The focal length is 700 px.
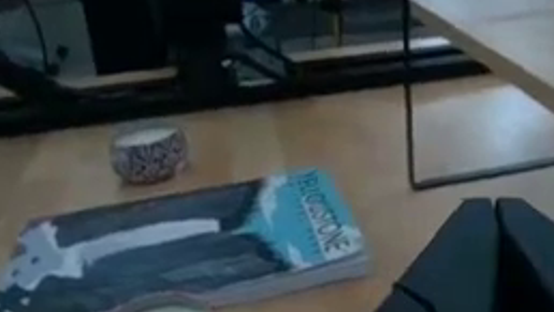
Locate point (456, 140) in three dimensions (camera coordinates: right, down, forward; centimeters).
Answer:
(15.9, -1.3, 60.5)

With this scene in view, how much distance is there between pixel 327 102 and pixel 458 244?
65.2 cm

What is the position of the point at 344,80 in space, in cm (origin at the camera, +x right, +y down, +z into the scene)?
(7.5, -8.1, 75.9)

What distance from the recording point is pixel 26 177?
64.3 centimetres

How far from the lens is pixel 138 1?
1150 millimetres

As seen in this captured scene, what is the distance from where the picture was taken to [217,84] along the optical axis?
75.0 cm

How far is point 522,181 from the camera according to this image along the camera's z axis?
516mm

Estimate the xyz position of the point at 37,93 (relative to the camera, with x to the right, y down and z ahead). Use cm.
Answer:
(-22.6, -6.2, 74.1)

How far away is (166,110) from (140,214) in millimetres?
235

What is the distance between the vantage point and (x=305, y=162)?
0.598 m

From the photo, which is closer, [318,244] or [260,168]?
[318,244]

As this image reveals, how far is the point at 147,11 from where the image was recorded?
115.7 centimetres

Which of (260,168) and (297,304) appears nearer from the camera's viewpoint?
(297,304)

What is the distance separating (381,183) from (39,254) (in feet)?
0.781

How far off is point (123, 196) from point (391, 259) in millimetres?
234

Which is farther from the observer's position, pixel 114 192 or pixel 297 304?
pixel 114 192

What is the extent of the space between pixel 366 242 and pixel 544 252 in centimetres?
39.0

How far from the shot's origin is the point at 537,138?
0.589 metres

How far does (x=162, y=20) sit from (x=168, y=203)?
0.242 meters

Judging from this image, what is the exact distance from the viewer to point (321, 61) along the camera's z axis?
2.656 feet

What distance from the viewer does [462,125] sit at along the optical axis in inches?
25.01
